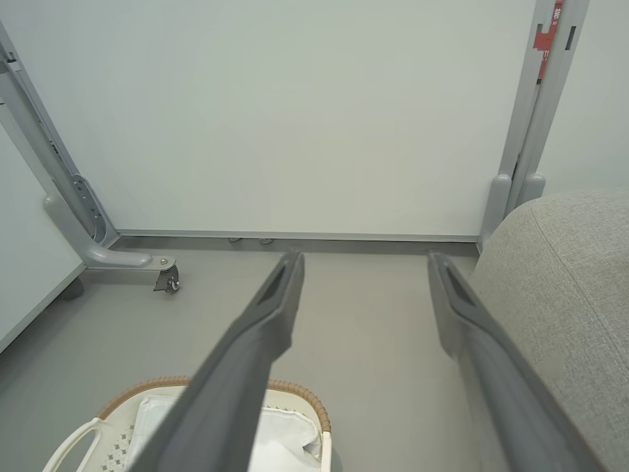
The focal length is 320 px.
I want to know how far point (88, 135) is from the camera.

roughly 75.0 cm

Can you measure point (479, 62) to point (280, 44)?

roughly 34.6 cm

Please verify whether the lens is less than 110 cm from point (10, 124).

yes

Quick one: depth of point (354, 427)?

roughly 50.4 cm

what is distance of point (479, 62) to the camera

roughly 51.8 cm

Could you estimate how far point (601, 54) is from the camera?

roughly 46.7 cm

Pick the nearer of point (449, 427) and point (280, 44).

point (449, 427)

